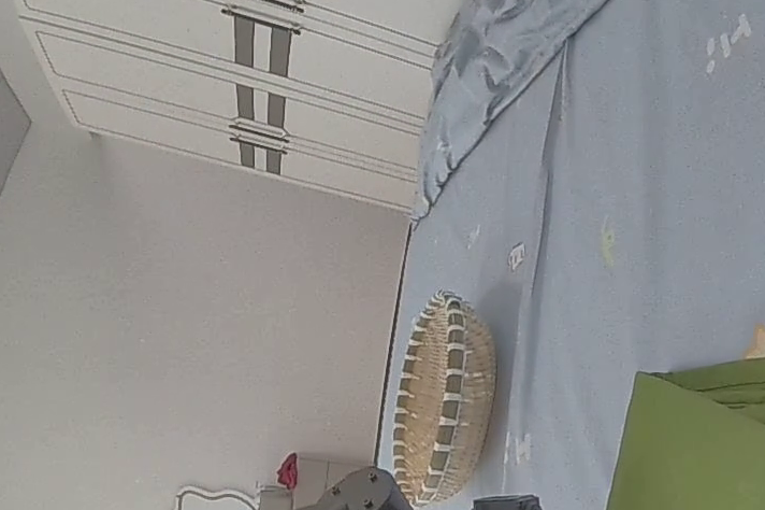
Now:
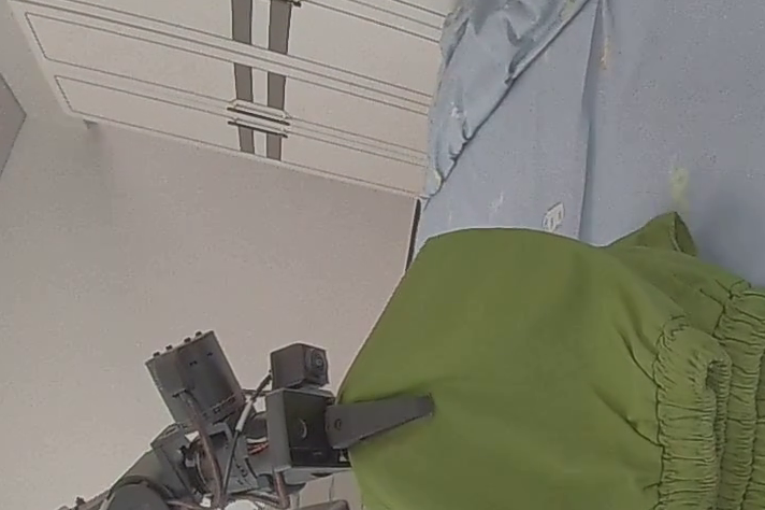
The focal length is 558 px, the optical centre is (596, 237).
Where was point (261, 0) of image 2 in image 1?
[263, 28]
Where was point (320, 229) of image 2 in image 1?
[317, 240]
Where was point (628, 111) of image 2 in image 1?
[575, 170]
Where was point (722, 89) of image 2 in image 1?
[641, 164]
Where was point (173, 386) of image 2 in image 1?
moved
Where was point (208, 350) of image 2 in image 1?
moved
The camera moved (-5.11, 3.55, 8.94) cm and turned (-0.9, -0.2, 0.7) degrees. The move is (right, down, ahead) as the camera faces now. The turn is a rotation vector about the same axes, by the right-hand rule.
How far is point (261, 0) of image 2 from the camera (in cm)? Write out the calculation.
Same point in image 1: (263, 28)
Lens distortion: too large to triangulate
Depth by eye ≈ 137.6 cm
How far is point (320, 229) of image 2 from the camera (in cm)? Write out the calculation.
Same point in image 1: (317, 240)
Lens distortion: too large to triangulate
Depth by eye ≈ 287.6 cm
